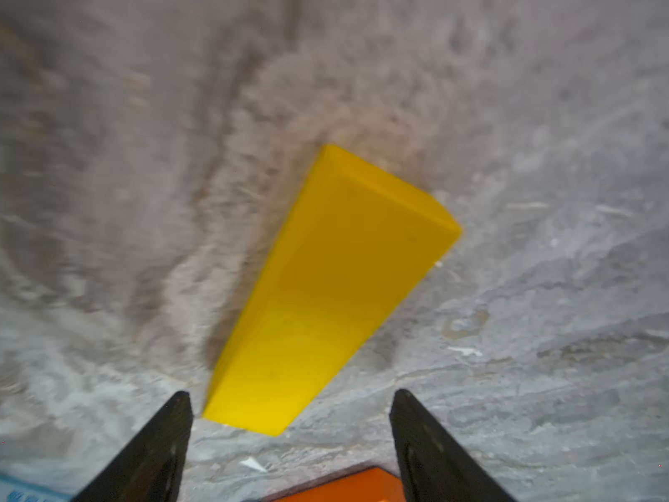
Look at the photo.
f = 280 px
closer one? the surface at (411,52) / the surface at (136,308)
A: the surface at (411,52) B: the surface at (136,308)
A
Find the real distance, not the image one, between the surface at (431,104) and the yellow block at (335,295).
A: 21 cm B: 4 cm C: 45 cm D: 9 cm
B
i need the depth for the yellow block at (335,295)
A: 13 cm B: 23 cm C: 44 cm D: 7 cm
D
Which is farther away in this picture, the surface at (81,336) or the surface at (431,104)?
A: the surface at (431,104) B: the surface at (81,336)
B
What's the z-distance of the surface at (111,374) from the camera?
A: 17 cm B: 10 cm C: 28 cm
B
